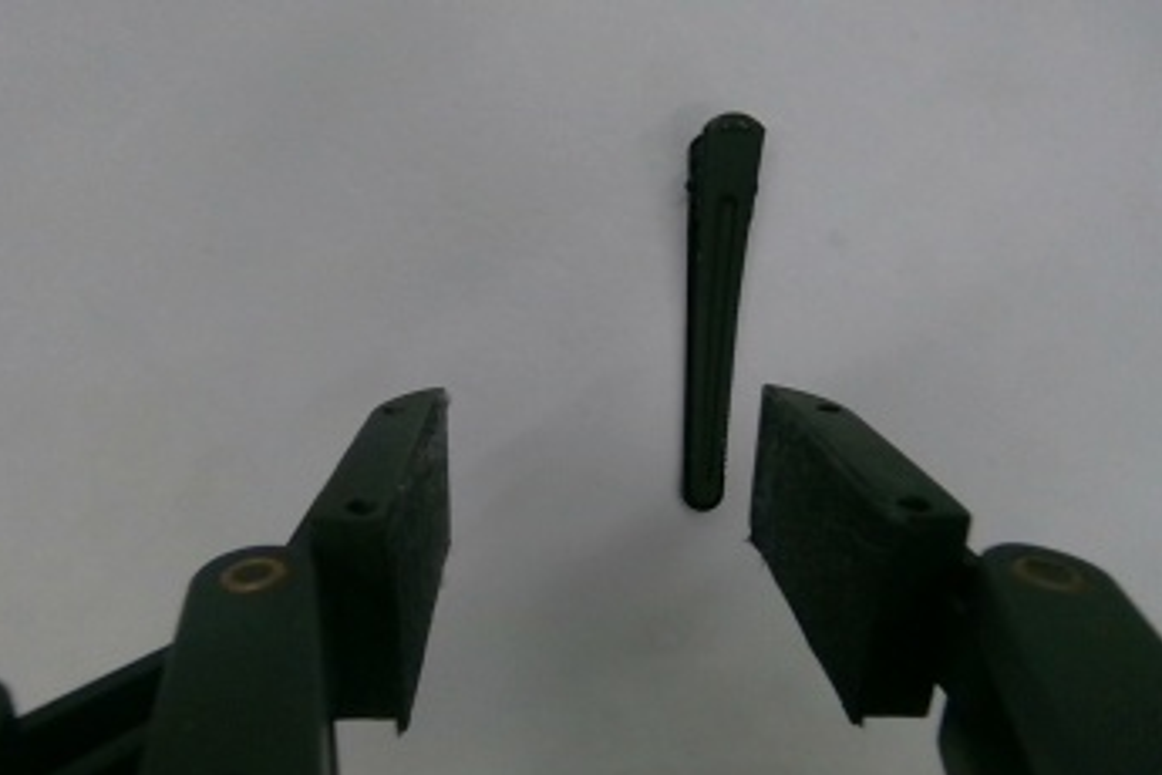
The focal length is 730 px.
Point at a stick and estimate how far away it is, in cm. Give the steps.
Pixel: (719, 304)
Edge pixels: (685, 498), (730, 113)
Size in the image = √((730 - 685)² + (498 - 113)²) = 388 px
Real size ≈ 7.9 cm
Depth = focal length × real size / size in the image = 730 × 7.9 / 388 = 14.9 cm
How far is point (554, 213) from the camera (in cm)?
15.6
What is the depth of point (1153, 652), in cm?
5.8
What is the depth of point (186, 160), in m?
0.16
